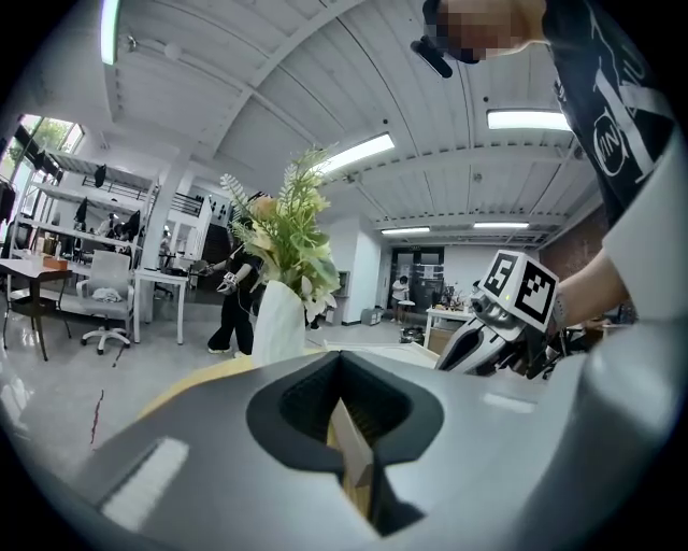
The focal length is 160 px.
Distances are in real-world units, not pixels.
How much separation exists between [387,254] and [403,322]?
2440 millimetres

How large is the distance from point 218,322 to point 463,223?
5905mm

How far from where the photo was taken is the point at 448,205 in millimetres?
3208

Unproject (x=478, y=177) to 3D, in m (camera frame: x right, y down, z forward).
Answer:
(2.377, -1.659, 2.060)

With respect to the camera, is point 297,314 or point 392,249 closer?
point 297,314

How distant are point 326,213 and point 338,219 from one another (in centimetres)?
40.4

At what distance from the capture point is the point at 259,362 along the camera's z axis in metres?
0.19

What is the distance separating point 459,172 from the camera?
84.72 inches

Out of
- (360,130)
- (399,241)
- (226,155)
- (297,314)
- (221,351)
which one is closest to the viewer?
(297,314)

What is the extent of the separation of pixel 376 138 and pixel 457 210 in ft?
10.11

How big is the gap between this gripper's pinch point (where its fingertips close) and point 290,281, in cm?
13.6

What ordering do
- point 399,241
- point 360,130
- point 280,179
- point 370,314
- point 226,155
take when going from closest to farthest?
point 360,130, point 226,155, point 280,179, point 370,314, point 399,241

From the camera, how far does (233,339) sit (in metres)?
2.10

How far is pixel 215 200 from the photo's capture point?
25.166 ft

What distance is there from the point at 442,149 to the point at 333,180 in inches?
80.86

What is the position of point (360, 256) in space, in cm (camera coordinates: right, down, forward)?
(52.6, -44.2, 436.7)

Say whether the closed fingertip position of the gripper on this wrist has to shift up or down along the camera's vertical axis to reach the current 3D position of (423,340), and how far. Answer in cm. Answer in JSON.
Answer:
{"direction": "down", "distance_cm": 97.6}

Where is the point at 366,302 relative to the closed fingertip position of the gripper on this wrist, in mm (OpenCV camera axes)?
(739, 857, 4712)

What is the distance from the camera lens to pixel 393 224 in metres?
4.54

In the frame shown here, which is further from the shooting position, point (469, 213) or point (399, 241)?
point (399, 241)

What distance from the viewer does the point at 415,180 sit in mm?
2672

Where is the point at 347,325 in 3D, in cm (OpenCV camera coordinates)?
(16.9, 137.9, 412.0)

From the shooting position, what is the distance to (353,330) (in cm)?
370.2

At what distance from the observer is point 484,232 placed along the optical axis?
386.9 centimetres

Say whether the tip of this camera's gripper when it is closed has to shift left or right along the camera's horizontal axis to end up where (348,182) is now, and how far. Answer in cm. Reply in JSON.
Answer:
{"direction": "right", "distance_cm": 11.4}

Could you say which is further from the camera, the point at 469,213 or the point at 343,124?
the point at 469,213

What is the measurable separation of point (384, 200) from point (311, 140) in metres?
2.21
